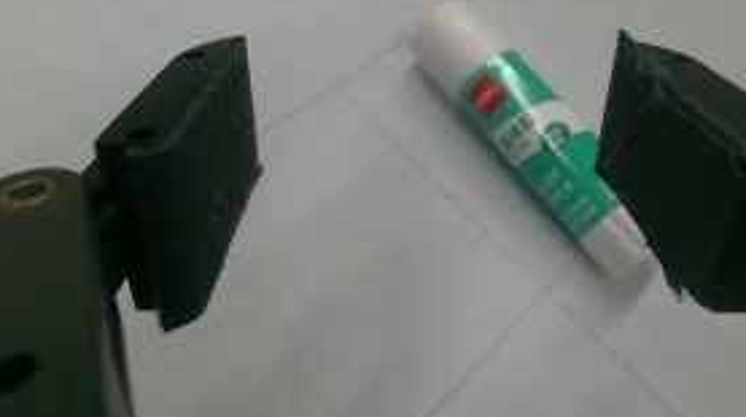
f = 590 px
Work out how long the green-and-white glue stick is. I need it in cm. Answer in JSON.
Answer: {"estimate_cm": 9.4}
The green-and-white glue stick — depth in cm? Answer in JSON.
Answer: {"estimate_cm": 16.7}
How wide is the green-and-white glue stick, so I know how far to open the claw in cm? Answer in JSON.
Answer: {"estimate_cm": 2.3}
